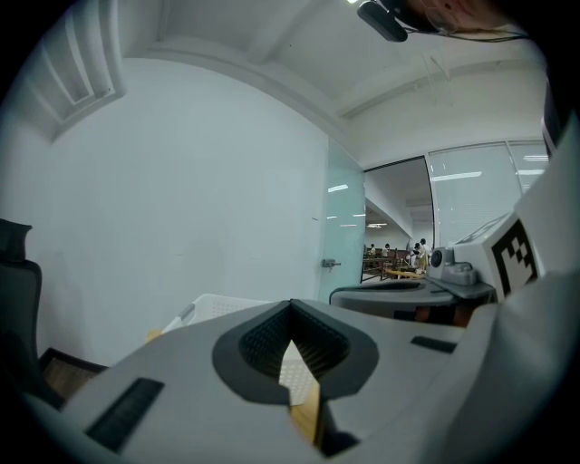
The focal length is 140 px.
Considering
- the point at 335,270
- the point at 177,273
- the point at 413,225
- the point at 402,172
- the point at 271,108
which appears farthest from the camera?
the point at 413,225

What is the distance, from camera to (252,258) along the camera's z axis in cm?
98.9

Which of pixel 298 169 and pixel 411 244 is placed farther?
pixel 411 244

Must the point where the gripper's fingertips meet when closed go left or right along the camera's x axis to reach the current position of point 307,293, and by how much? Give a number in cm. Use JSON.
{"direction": "right", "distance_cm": 16.4}

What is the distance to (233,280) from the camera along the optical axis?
89.7cm

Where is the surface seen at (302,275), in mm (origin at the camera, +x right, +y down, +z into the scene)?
(108, 424, 1281)

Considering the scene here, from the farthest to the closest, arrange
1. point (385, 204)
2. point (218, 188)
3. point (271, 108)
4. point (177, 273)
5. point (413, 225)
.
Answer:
point (413, 225)
point (385, 204)
point (271, 108)
point (218, 188)
point (177, 273)

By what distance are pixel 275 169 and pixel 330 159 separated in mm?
833

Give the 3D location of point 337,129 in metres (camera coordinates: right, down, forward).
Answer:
(0.834, -1.844, 2.029)

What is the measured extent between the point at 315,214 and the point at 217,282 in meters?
1.088

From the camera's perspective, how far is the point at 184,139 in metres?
0.675

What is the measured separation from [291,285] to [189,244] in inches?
35.35

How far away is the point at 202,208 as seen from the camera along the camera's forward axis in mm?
782

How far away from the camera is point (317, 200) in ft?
4.648

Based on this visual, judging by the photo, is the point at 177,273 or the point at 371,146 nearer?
the point at 177,273

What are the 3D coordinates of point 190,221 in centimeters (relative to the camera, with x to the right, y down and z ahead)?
(-63.0, -6.3, 73.9)

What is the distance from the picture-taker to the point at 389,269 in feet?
10.600

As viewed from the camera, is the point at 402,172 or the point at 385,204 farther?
the point at 385,204

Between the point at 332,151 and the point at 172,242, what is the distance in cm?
189.7

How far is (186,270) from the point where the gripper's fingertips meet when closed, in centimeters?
92.0

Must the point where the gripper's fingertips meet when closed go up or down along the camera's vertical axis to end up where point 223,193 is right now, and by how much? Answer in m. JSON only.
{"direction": "up", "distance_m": 0.317}

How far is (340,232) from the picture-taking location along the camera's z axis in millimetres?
1616

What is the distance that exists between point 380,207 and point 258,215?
3.140 metres

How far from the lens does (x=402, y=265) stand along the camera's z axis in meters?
3.467

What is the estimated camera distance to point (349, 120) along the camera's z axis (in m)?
2.232

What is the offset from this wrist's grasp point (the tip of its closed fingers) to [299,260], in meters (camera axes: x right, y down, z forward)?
(0.071, 0.221, 1.152)

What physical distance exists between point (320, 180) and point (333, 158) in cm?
46.2
